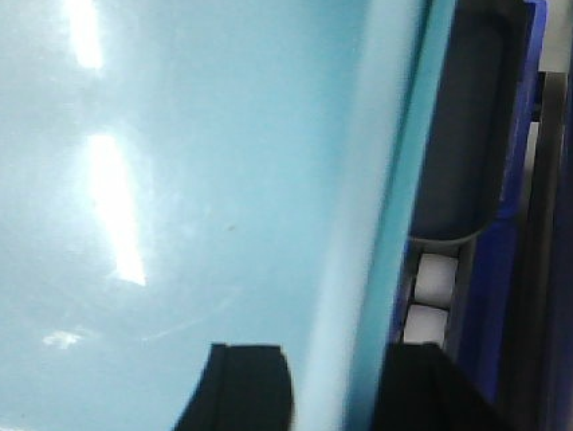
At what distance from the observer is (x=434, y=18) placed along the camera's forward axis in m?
0.110

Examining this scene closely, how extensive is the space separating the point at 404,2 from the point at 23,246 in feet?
0.468

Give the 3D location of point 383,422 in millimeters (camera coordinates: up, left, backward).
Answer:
(-28, -13, -89)

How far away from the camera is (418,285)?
403 mm

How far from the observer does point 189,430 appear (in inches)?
3.34

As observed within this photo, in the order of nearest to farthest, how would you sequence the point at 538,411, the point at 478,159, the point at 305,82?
the point at 305,82
the point at 538,411
the point at 478,159

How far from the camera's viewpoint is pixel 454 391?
9.1 cm

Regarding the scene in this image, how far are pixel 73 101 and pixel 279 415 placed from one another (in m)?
0.136

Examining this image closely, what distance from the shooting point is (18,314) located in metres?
0.204

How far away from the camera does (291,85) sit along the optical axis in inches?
7.28

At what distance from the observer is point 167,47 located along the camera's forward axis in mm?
189

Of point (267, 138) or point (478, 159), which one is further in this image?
point (478, 159)

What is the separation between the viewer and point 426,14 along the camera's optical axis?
109mm

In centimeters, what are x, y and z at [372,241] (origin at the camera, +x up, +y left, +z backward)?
(-0.4, -1.4, -10.5)

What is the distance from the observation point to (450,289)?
1.300 feet

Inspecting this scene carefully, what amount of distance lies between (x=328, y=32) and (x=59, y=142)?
8.3 cm

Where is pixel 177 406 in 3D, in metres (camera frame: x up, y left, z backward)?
(-0.056, 0.032, -0.197)

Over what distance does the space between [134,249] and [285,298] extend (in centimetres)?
4.6

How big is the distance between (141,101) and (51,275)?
5.9 cm

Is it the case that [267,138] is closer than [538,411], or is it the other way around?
[267,138]

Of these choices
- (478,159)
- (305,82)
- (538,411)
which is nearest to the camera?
(305,82)

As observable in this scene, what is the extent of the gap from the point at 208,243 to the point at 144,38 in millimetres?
61
